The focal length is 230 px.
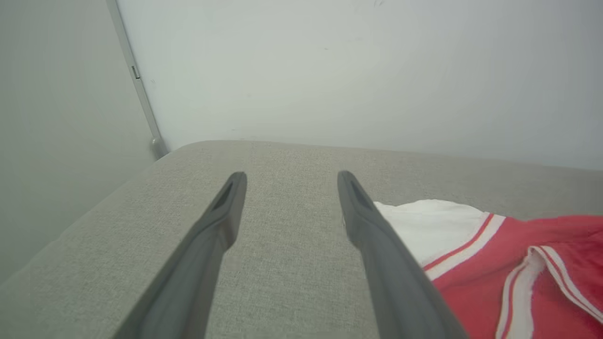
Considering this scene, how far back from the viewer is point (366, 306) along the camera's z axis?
0.19 m

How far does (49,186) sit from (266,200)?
52.8cm

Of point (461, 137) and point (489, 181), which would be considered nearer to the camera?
point (489, 181)

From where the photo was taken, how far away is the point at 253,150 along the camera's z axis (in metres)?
0.44

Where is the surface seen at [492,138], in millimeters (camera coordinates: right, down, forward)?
(487, -62, 562)

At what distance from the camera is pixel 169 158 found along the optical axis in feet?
1.41

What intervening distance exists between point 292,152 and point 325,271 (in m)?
0.25

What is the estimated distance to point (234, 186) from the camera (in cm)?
9.0

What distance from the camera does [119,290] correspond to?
0.671 ft

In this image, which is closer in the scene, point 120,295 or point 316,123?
point 120,295

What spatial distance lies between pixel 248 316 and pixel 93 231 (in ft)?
0.76

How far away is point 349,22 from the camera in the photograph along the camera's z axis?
0.50 metres

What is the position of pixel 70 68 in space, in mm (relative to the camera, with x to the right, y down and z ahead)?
(-513, -214, 491)

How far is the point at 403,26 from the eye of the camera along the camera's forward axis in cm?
48.6

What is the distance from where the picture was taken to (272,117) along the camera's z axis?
66.1 centimetres

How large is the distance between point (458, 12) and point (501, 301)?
0.53m

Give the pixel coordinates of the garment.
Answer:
[541,282]

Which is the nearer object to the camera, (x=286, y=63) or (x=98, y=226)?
(x=98, y=226)
